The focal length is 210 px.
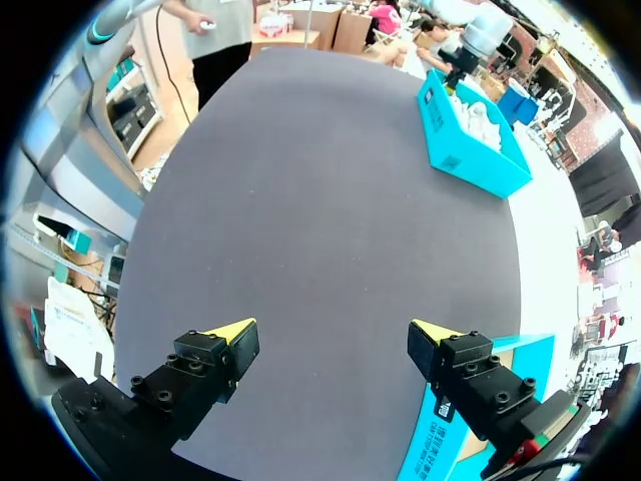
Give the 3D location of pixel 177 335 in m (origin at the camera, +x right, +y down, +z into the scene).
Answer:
(-0.273, 0.154, 0.268)

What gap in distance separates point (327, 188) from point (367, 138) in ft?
0.606

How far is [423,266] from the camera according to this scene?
1.244 feet

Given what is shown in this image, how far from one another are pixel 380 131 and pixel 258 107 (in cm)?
32.4

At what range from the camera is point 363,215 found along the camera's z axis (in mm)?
389

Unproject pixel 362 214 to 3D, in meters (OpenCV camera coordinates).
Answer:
(0.051, -0.059, 0.389)

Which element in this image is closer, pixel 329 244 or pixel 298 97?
pixel 329 244

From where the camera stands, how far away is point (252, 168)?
15.06 inches

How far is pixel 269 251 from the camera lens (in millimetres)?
341

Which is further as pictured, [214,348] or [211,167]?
[211,167]

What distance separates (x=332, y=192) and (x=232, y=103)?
0.407m

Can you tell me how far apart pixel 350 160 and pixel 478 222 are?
35.2 centimetres

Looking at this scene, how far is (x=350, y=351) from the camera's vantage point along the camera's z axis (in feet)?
1.029

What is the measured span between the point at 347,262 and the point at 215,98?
1.972 feet

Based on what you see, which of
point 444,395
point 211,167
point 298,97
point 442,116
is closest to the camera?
point 444,395

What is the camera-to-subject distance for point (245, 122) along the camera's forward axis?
0.418 m

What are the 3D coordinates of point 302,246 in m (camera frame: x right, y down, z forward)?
(-0.053, -0.001, 0.353)

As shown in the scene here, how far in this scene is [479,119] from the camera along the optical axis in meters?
0.457

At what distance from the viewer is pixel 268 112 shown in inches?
17.25

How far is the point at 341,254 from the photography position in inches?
14.16

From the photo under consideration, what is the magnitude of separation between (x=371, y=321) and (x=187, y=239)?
1.173 feet

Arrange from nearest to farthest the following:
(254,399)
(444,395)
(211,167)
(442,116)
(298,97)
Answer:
(444,395) < (254,399) < (211,167) < (442,116) < (298,97)
